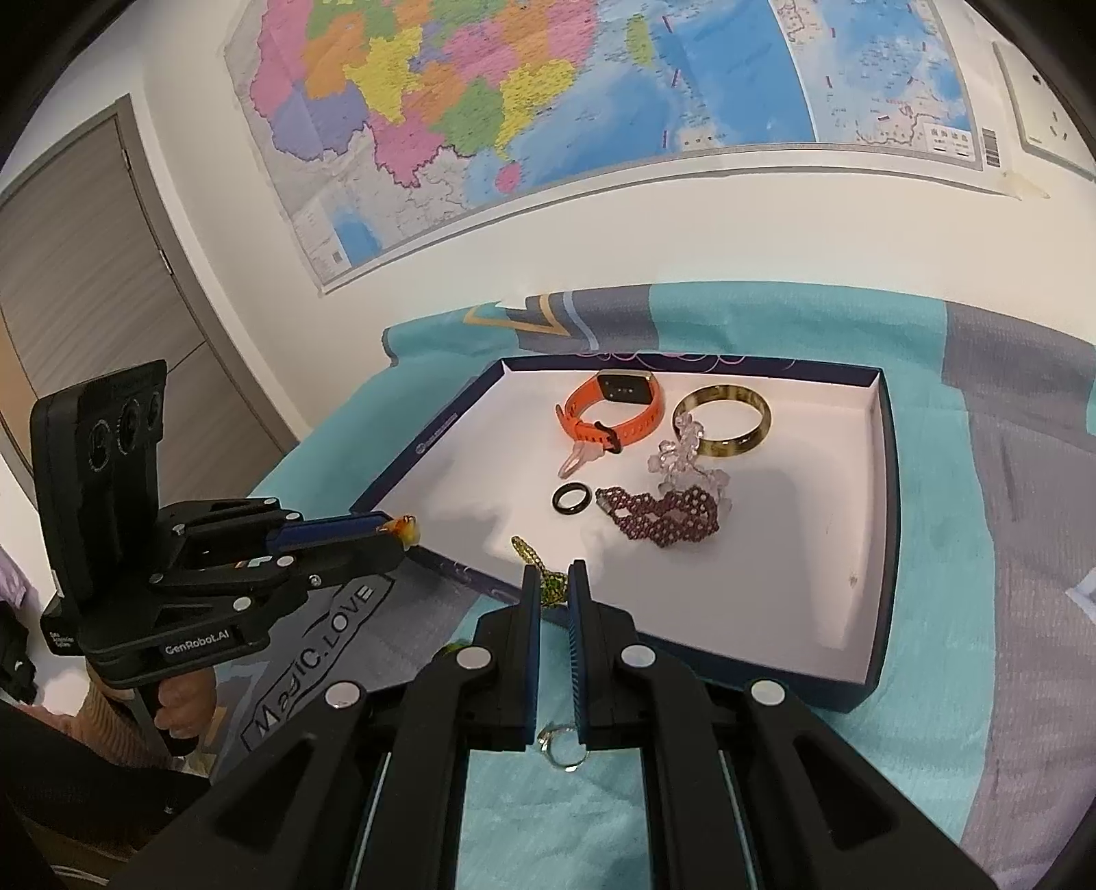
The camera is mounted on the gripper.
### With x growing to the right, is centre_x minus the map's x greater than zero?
yes

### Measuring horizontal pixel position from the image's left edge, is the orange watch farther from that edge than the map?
yes

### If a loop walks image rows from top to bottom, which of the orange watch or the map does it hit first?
the map

